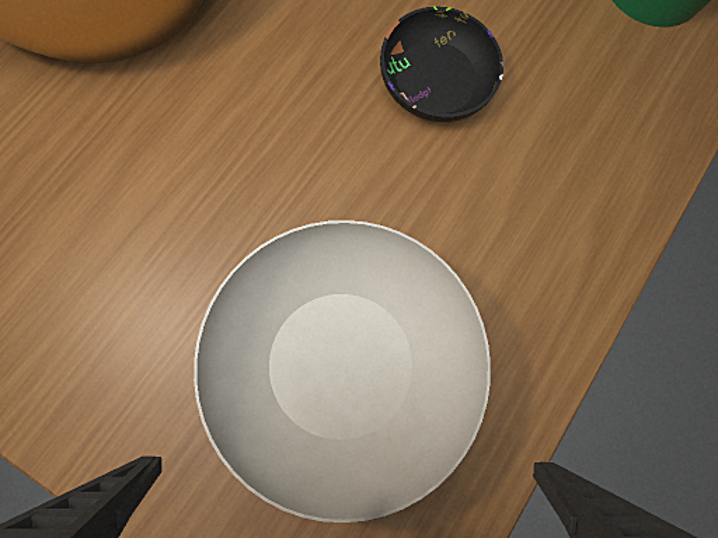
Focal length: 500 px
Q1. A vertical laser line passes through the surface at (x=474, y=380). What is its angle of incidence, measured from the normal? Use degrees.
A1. 71

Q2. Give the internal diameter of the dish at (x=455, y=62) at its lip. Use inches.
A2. 2.8

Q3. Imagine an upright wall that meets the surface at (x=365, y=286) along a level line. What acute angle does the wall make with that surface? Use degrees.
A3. 42

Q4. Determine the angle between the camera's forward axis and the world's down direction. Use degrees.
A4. 13

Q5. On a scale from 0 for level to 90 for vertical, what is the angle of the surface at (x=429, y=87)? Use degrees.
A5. 0

